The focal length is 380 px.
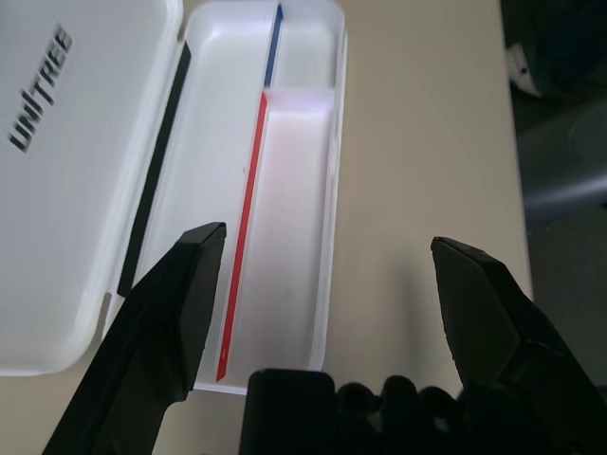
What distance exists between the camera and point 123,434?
0.07 m

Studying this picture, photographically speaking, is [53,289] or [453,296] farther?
[53,289]

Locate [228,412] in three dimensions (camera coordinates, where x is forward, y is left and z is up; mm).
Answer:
(139, 28, -68)

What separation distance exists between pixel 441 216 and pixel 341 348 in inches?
2.71

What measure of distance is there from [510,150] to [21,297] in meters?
0.20

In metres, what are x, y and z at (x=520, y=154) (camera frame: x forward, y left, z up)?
(0.365, -0.213, 0.073)

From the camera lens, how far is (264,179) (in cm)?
17.3

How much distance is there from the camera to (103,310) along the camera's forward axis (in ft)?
0.51

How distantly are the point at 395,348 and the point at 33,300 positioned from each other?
0.13 meters

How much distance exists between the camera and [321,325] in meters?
0.15

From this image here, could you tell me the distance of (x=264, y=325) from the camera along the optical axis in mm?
149

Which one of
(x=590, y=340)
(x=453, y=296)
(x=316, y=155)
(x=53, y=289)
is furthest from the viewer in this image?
(x=590, y=340)

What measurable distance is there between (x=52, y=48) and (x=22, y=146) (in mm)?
43

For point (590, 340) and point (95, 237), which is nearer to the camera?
point (95, 237)

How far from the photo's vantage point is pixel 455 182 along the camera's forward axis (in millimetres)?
164

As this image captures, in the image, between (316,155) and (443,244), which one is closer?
(443,244)

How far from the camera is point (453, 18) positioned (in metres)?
0.20

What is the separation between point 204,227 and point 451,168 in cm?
11.3

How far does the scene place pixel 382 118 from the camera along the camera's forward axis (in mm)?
182

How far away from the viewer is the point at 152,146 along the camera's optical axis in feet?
0.58

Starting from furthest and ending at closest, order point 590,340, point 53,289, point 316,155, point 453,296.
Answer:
point 590,340 → point 316,155 → point 53,289 → point 453,296

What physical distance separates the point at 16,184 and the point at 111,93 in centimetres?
6.0

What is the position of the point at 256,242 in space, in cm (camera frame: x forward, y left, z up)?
(16.2, 2.0, -0.6)
